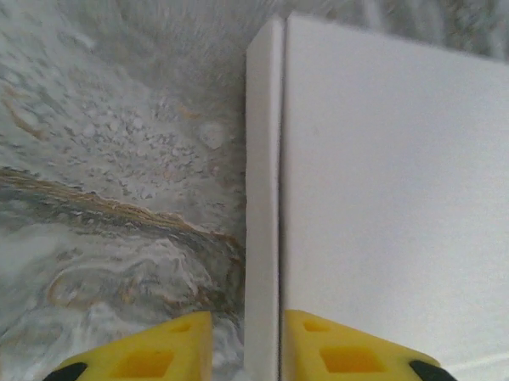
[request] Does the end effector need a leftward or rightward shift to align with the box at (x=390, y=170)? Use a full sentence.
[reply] Relative to the end effector, the box at (x=390, y=170) falls on the right.
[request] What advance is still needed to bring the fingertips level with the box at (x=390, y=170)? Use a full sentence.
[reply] Along the gripper's pointing direction, the box at (x=390, y=170) lies ahead of the fingertips by 57 millimetres.
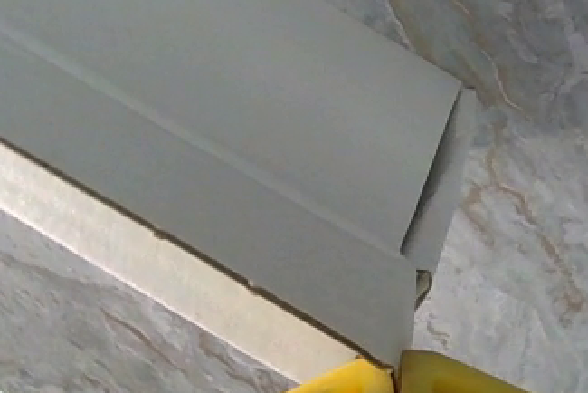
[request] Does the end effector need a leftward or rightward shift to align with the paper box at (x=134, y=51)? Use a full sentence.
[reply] Relative to the end effector, the paper box at (x=134, y=51) falls on the left.
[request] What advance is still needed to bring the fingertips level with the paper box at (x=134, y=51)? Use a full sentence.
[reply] Along the gripper's pointing direction, the paper box at (x=134, y=51) lies ahead of the fingertips by 53 millimetres.
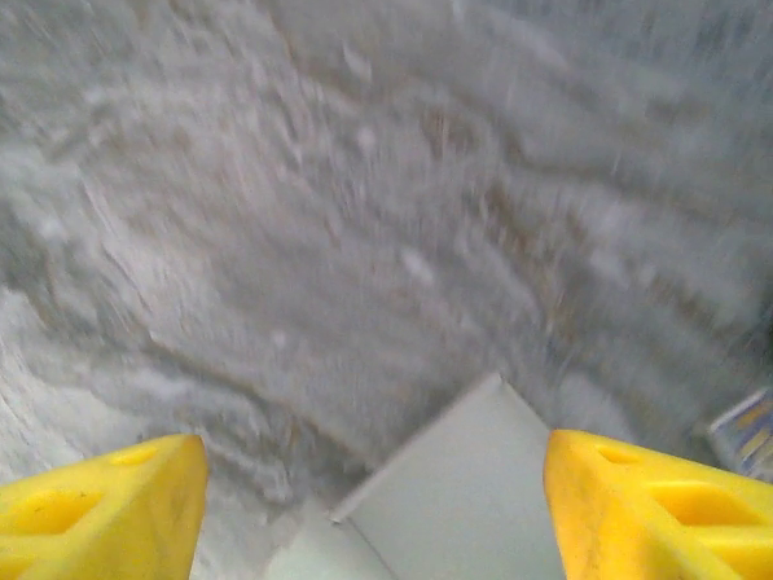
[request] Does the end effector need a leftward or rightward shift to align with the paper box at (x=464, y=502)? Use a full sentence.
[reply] Relative to the end effector, the paper box at (x=464, y=502) falls on the right.
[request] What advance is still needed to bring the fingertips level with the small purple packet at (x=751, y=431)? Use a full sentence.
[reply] Along the gripper's pointing direction, the small purple packet at (x=751, y=431) lies ahead of the fingertips by 212 millimetres.
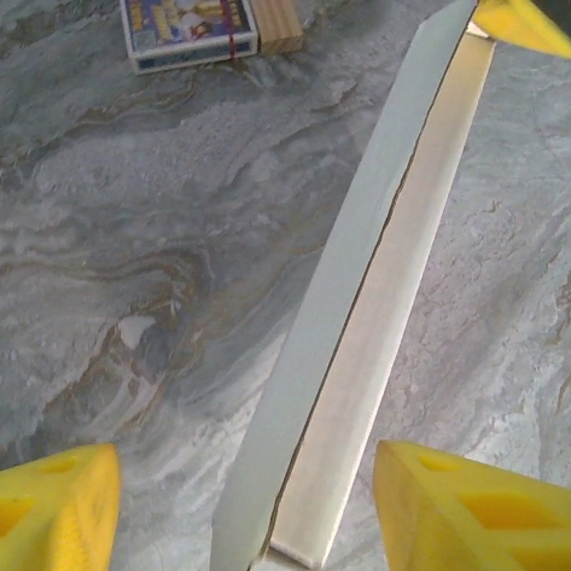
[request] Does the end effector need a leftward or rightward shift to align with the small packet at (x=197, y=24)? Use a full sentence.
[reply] Relative to the end effector, the small packet at (x=197, y=24) falls on the left.
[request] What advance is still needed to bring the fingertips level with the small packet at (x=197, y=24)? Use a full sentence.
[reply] Along the gripper's pointing direction, the small packet at (x=197, y=24) lies ahead of the fingertips by 300 millimetres.
